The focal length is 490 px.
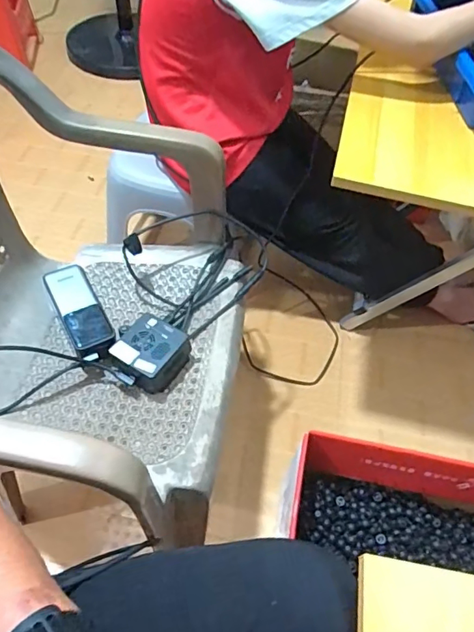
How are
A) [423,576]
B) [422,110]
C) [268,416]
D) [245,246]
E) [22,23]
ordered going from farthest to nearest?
1. [22,23]
2. [268,416]
3. [245,246]
4. [422,110]
5. [423,576]

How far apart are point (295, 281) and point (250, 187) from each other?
0.361 metres

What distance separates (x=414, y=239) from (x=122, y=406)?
0.779 m

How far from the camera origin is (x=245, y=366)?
97.3cm

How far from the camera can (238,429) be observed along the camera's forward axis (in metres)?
0.913

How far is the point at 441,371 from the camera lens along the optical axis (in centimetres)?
103.4

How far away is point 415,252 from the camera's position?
1088mm

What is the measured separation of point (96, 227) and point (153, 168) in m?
0.447

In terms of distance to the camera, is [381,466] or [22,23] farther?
[22,23]

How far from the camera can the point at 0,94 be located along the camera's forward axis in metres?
1.342

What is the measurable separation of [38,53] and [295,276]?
1420 mm

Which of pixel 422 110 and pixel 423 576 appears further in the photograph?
pixel 422 110

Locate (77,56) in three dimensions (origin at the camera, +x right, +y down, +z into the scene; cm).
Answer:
(-53.9, -87.9, 165.0)

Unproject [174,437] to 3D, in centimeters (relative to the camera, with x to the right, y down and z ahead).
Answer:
(-7.4, 14.5, 58.1)

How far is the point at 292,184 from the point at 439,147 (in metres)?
0.280

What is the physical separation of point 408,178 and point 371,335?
1.794 ft

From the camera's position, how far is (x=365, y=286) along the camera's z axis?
103.1 centimetres

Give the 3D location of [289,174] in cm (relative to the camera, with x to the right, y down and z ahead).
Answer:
(9.1, -24.7, 85.0)

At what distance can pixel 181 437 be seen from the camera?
1.900ft

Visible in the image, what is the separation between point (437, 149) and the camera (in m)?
0.630

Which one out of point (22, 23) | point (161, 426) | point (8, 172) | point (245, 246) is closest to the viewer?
point (161, 426)

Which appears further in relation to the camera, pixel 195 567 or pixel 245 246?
pixel 245 246

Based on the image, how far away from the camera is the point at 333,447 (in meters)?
0.710
